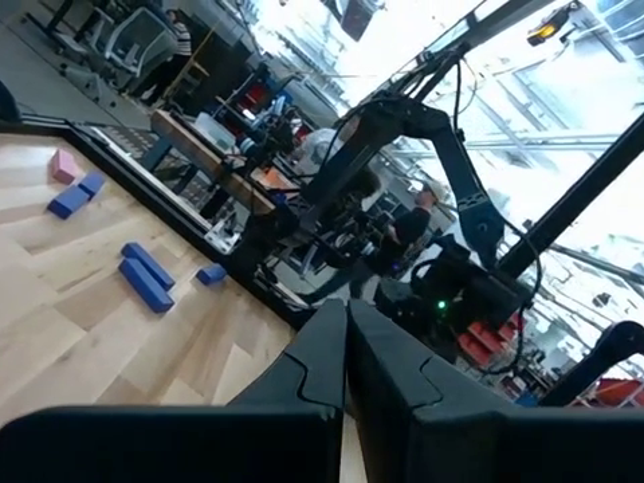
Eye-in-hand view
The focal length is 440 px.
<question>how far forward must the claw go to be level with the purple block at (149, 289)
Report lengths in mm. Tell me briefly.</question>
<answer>353 millimeters ahead.</answer>
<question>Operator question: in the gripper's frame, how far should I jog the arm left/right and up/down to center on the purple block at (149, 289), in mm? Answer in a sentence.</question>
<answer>It's 194 millimeters left and 161 millimeters down in the gripper's frame.</answer>
